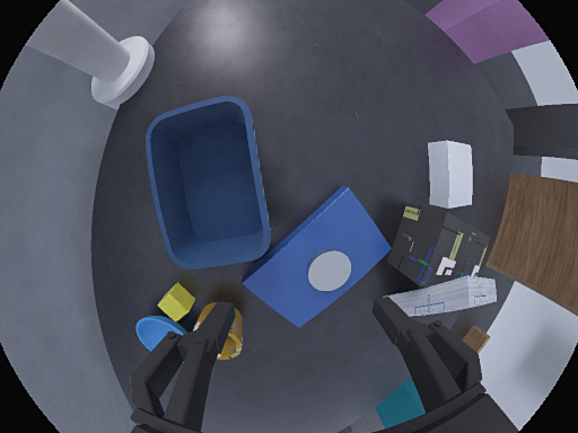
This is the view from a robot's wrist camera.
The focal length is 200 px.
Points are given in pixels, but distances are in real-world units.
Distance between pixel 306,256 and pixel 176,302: 14 centimeters
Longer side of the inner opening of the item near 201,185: 11 centimeters
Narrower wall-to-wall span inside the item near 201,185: 7 centimeters
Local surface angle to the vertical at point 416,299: 0 degrees
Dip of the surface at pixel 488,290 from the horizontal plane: 38 degrees
